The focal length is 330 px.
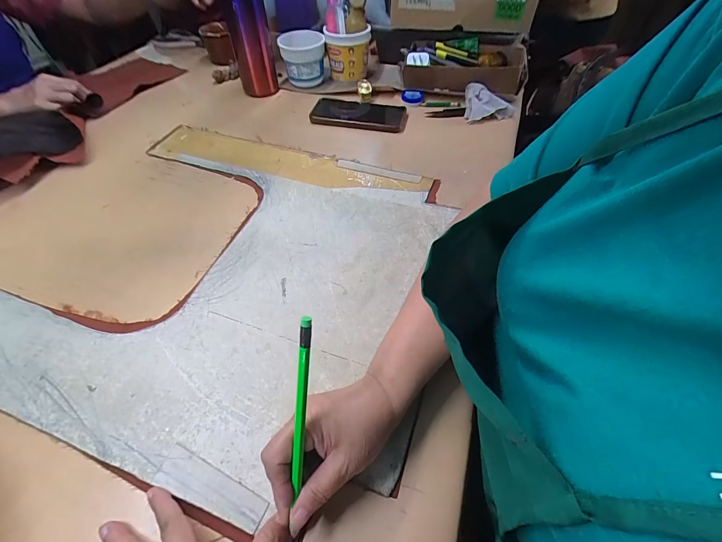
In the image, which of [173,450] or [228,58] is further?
[228,58]

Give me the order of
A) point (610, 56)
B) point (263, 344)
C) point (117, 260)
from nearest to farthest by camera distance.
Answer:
point (263, 344) → point (117, 260) → point (610, 56)

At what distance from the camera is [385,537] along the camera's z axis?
0.808 ft

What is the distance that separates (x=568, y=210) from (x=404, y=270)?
0.219 meters

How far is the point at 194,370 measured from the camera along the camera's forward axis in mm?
324

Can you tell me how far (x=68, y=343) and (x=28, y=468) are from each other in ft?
0.366

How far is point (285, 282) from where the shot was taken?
1.271 feet

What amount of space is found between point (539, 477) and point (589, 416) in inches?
1.48

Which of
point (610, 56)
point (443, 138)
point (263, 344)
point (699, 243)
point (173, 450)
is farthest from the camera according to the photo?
point (610, 56)

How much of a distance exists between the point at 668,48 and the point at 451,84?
522 millimetres

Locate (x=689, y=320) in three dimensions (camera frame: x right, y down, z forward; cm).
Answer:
(13.8, 2.1, 14.0)

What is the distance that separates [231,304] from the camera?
14.61 inches

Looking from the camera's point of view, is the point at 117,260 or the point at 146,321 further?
the point at 117,260

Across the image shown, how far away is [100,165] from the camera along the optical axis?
0.526 meters

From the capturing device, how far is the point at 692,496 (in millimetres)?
112

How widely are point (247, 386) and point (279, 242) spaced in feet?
0.595

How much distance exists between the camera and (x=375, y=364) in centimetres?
27.5

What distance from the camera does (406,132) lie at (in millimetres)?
577

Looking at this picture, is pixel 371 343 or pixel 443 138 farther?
pixel 443 138

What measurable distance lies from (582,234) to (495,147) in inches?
17.50

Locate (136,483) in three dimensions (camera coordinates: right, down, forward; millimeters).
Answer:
(-181, 171, 267)

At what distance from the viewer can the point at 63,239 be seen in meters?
0.442

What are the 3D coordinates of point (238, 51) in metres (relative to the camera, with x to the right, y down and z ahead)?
(-0.219, -0.395, 0.598)
